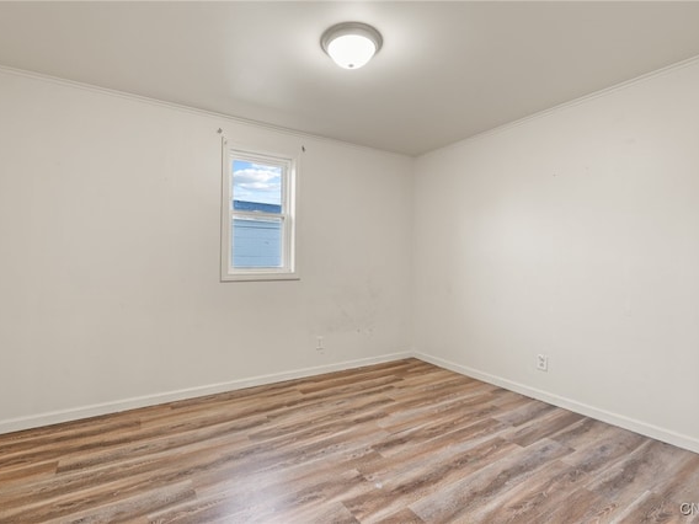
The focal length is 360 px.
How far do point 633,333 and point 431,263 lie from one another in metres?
2.06

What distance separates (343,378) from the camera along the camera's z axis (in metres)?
3.72

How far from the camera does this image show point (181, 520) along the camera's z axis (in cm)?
164

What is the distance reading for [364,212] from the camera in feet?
13.7

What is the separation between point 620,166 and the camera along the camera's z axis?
275cm

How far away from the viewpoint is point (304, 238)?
3.72 metres

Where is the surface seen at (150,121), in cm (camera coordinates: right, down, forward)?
(-166, -118, 291)

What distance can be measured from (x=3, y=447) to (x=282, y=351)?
2.10 meters

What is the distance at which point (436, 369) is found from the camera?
408 centimetres

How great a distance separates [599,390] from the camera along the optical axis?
9.40 ft

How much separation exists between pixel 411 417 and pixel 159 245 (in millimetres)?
2503

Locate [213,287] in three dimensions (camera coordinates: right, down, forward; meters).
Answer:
(-1.25, 0.23, 3.21)

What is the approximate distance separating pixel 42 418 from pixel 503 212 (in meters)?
4.24

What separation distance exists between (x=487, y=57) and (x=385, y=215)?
219 cm

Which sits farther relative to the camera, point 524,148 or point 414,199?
point 414,199

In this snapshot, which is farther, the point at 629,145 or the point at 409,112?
the point at 409,112

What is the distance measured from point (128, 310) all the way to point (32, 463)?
1.12 m

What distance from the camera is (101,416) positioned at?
270cm

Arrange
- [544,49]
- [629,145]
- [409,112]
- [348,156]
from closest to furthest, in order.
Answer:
1. [544,49]
2. [629,145]
3. [409,112]
4. [348,156]

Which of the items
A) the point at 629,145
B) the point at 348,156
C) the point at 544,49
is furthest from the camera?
the point at 348,156

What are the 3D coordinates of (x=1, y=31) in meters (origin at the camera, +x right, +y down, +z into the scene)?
(-2.04, -1.35, 2.02)

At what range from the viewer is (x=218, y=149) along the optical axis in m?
3.23

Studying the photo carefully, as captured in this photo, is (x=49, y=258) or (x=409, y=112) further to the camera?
(x=409, y=112)
